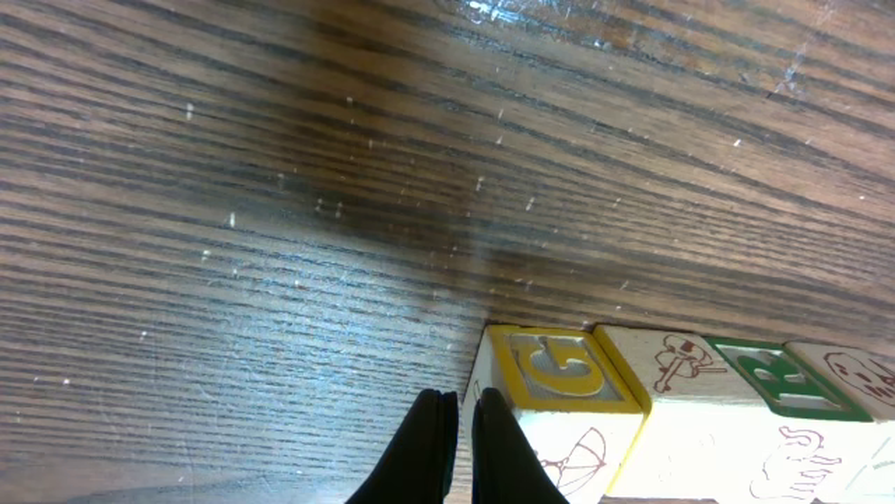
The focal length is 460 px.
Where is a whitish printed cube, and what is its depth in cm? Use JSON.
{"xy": [548, 368], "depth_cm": 10.4}
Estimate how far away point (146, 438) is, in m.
0.121
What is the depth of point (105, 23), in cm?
7.9
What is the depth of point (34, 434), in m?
0.117
